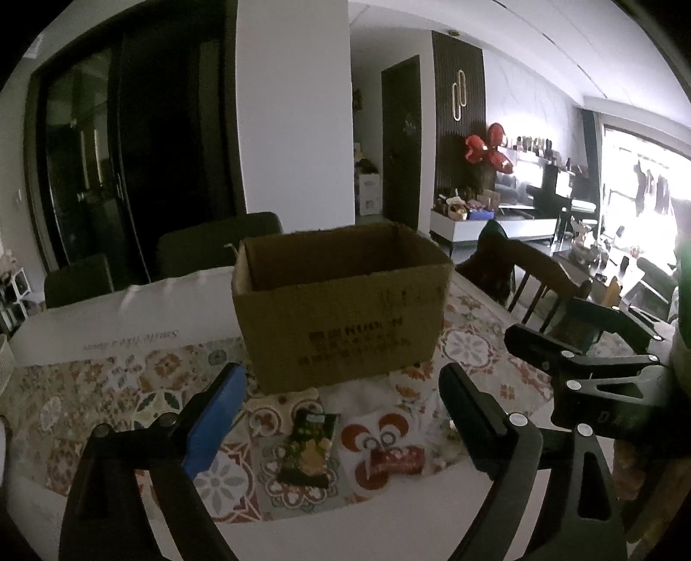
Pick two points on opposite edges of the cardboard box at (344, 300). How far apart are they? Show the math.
True size ≈ 20.2 cm
Edges: (336, 229), (354, 378)
Size in pixels = √((354 - 336)² + (378 - 229)²) = 150 px
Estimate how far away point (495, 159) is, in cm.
200.3
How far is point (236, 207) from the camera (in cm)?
123.7
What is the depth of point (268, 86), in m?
0.970
